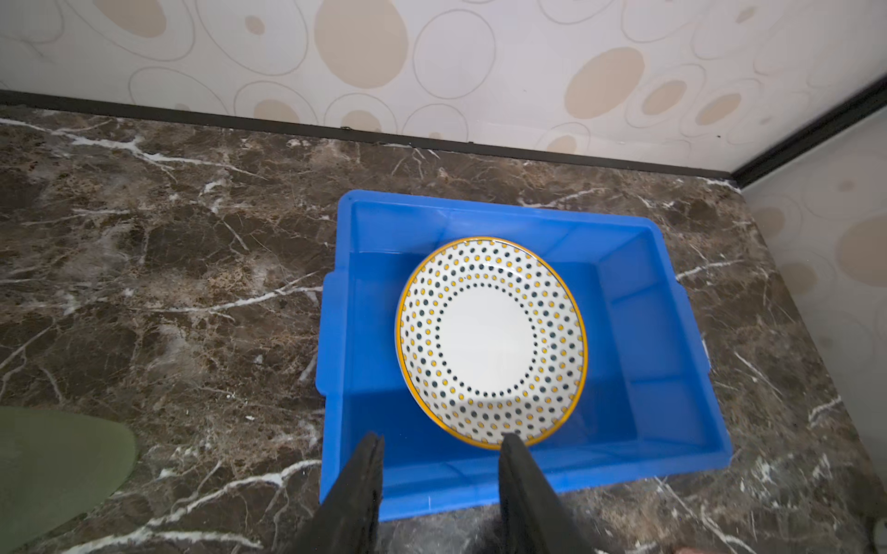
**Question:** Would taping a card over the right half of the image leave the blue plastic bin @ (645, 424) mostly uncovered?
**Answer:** No

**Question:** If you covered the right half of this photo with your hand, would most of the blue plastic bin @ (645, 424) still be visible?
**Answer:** No

